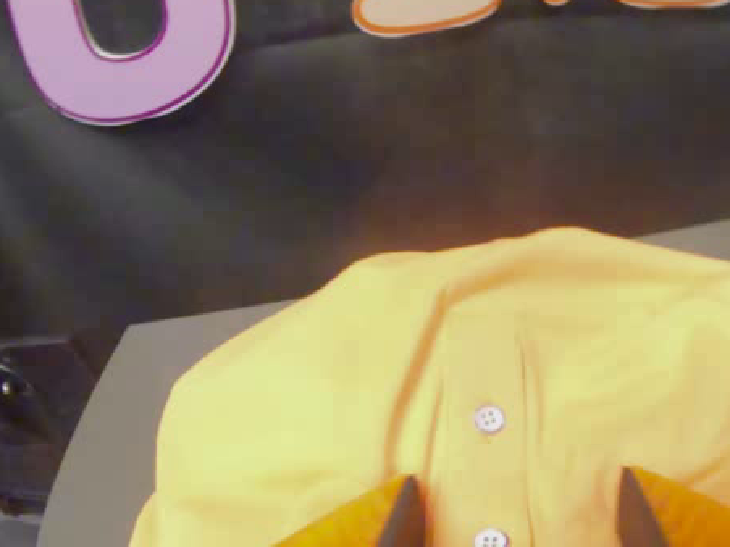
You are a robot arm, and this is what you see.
1. What is the distance between the camera and the surface at <359, 89>? Roughly is fine. Use a full sentence.
The surface at <359, 89> is at a depth of 414 millimetres.
2. Next, the distance between the surface at <309, 163> and the surface at <330, 26>. Roughly is fine. Use a full sentence.
A string stretched from the surface at <309, 163> to the surface at <330, 26> would measure 142 millimetres.
3. What's the camera's distance to the surface at <188, 342>? Roughly is fine. Use a full sentence.
Seen from the camera, the surface at <188, 342> lies at a depth of 280 millimetres.
4. Range to the surface at <314, 133>? Roughly is fine. Use a full sentence.
From the viewpoint of this photo, the surface at <314, 133> is 448 millimetres away.
5. Tell me the distance between the surface at <314, 133> and the surface at <359, 89>. Roughly is fine. Use a full sentence.
Taking depth into account, the surface at <314, 133> and the surface at <359, 89> are 60 millimetres apart.
6. Check which of the surface at <168, 239> and the surface at <309, 163> is farther from the camera. Use a full sentence.
Between the surface at <168, 239> and the surface at <309, 163>, the greater distance from the camera belongs to the surface at <168, 239>.
7. Distance of the surface at <310, 228> relative to the surface at <168, 239>? Roughly is fine. Use a full sentence.
The Euclidean distance from the surface at <168, 239> to the surface at <310, 228> measures 163 millimetres.
